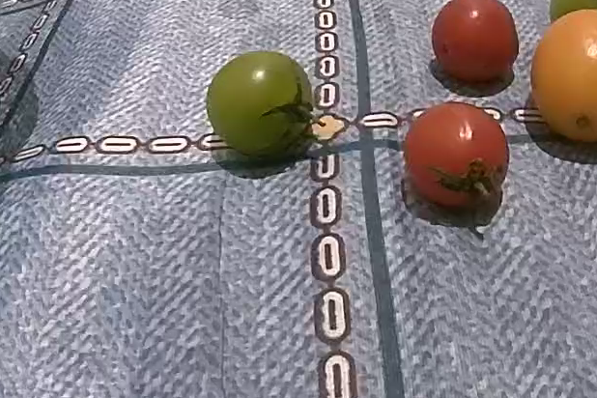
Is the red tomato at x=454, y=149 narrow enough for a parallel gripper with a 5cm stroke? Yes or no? yes
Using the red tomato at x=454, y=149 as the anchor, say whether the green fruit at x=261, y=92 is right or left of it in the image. left
